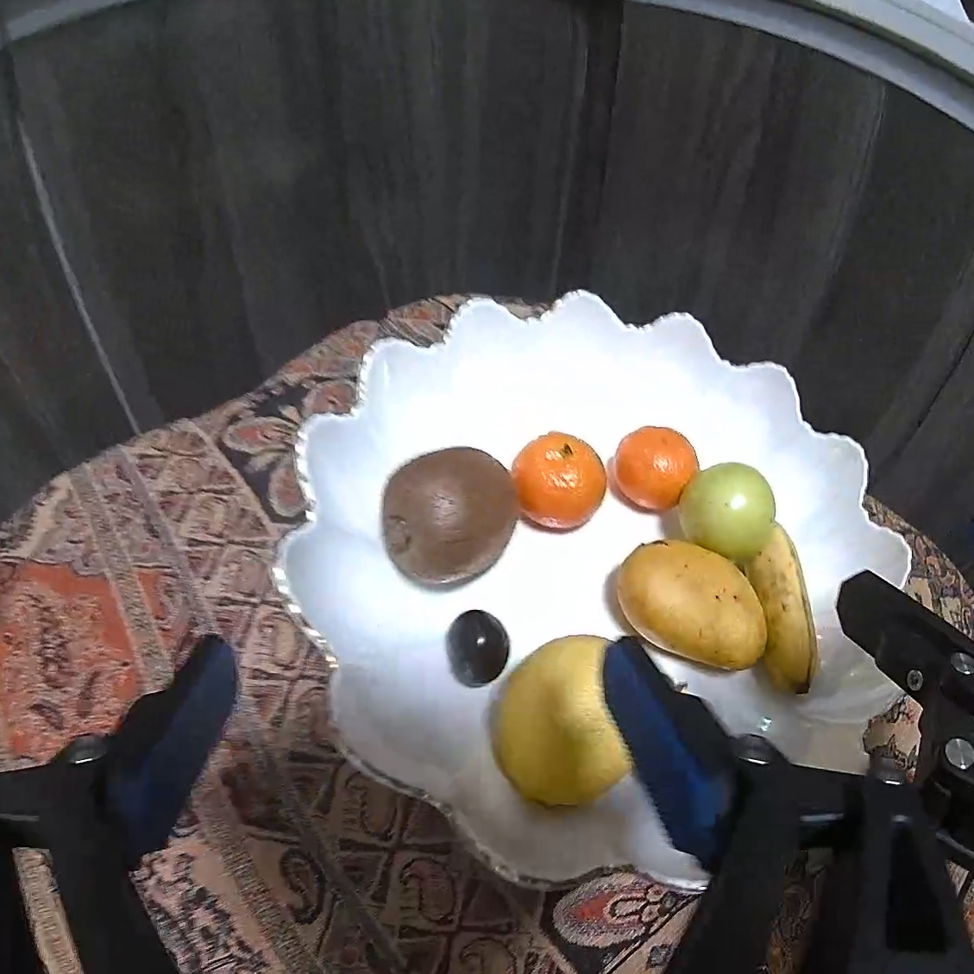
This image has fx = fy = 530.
Held up as a printed transparency and seen from its printed side, which side of the mango near [691, 603] would the dark plum near [476, 647] be on, left or right? left
Which way, left or right, would the yellow lemon near [558, 722] travel in the picture if someone kicked it straight away from the green apple near [726, 509]? left
If the green apple near [726, 509] rolls and bumps the yellow lemon near [558, 722], does the yellow lemon near [558, 722] get pushed right or left as the camera sees it? left
